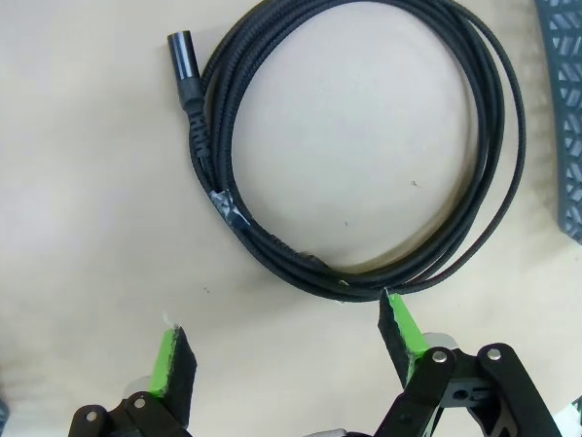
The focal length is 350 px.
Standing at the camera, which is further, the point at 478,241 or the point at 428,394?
the point at 478,241

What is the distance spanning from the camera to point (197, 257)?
0.589 feet

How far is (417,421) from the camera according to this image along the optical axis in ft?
0.233

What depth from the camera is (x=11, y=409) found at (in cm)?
20.2

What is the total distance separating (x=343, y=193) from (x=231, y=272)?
0.072 m

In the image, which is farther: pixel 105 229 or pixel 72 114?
pixel 105 229

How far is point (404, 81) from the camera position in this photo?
163 mm

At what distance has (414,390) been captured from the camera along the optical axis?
0.271 ft

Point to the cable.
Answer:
[265,240]

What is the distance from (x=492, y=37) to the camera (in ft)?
0.511

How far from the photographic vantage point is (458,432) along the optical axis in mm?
290

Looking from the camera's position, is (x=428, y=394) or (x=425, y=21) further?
(x=425, y=21)

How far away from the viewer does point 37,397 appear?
20.0 cm

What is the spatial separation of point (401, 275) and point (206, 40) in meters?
0.156

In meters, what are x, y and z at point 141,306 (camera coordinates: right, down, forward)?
(-0.085, 0.050, 0.185)

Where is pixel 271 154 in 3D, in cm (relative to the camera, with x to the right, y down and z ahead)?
(-0.9, -3.1, 16.7)

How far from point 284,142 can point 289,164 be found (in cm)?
1.1

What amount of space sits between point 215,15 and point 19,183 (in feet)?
0.439
